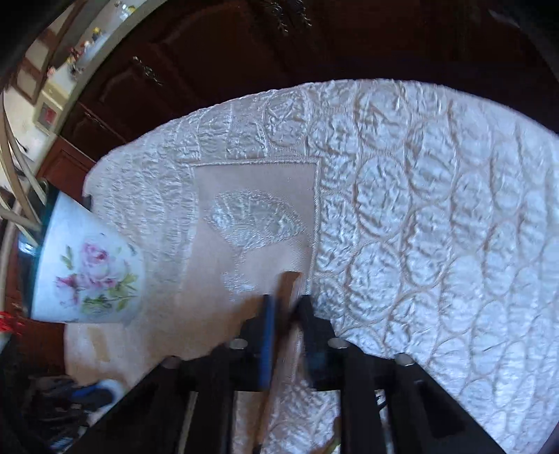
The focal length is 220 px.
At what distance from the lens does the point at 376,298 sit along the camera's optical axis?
9.3 centimetres

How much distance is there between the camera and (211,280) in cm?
13.1

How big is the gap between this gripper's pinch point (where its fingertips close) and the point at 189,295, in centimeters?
6.4

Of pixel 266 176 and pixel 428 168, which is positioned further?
pixel 266 176

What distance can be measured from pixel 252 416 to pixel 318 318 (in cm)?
7.9

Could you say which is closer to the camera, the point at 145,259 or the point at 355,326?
the point at 355,326

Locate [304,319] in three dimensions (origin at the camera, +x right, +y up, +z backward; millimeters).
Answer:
(10, -32, -93)

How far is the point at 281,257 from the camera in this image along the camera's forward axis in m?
0.112

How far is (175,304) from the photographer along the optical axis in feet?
0.458

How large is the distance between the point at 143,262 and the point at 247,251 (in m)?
0.112

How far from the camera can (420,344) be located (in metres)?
0.081

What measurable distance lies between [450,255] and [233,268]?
0.117 meters

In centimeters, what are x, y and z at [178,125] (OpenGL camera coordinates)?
(-7.7, 9.1, -12.7)

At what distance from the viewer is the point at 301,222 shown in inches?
4.14

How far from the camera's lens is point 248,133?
0.104 meters

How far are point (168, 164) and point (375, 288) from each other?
154 millimetres

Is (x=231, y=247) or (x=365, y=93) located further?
(x=231, y=247)

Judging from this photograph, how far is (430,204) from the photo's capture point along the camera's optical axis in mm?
77

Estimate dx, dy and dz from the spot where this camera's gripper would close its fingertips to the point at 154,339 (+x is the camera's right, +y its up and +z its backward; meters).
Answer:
(-0.105, -0.038, -0.013)

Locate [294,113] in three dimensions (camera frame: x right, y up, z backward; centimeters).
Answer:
(0.6, 6.7, -9.3)

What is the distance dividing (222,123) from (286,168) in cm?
5.3

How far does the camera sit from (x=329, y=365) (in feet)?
0.232

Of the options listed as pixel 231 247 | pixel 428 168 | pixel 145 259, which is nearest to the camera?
pixel 428 168

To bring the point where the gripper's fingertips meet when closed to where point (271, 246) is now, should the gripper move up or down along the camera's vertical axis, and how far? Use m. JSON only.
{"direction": "up", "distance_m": 0.037}

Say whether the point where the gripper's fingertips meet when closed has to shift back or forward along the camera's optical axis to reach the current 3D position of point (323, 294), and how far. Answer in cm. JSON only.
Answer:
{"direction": "back", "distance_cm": 2.6}

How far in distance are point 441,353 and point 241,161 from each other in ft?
0.477

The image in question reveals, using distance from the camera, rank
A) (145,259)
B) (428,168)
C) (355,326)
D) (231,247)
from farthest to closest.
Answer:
(145,259) → (231,247) → (355,326) → (428,168)
